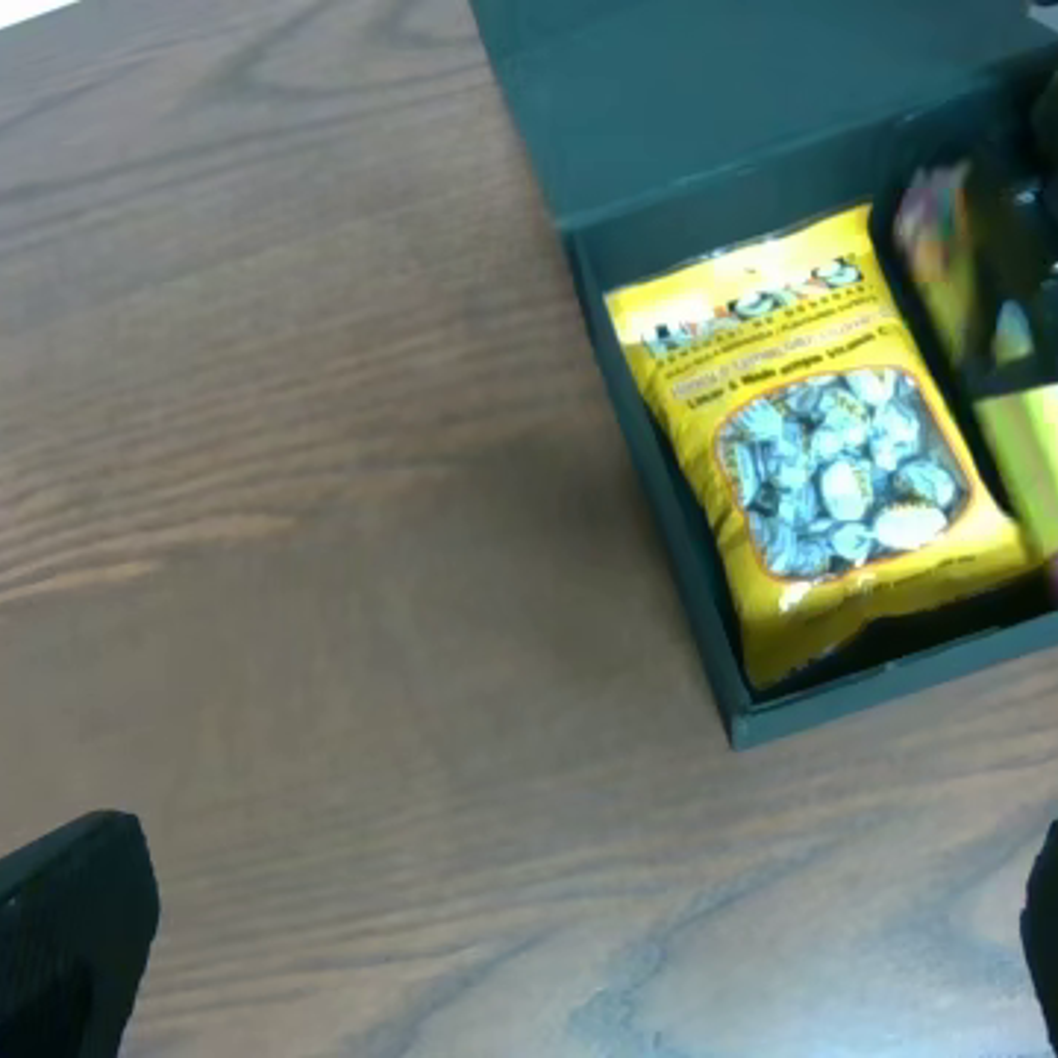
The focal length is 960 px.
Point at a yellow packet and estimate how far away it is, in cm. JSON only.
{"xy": [862, 530], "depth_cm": 33.5}
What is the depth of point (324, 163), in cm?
46.5
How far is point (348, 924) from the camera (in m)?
0.35
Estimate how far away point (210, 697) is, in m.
0.39
